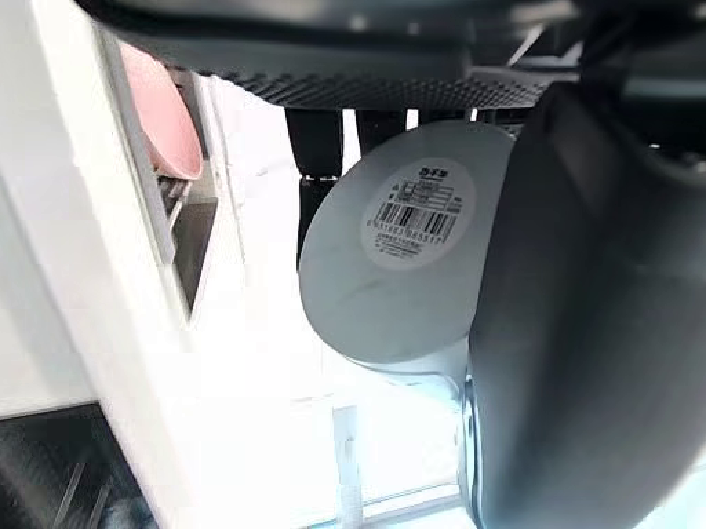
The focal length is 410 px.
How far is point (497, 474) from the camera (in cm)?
6.5
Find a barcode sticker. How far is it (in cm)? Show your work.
Location: (419, 212)
Endpoints: (381, 265), (456, 163)
Size in pixels = √((456 - 381)² + (265 - 163)²) = 127 px
True size ≈ 2.9 cm
Depth = focal length × true size / size in pixels = 410 × 2.9 / 127 = 9.4 cm
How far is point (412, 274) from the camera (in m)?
0.086
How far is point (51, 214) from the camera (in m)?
0.198
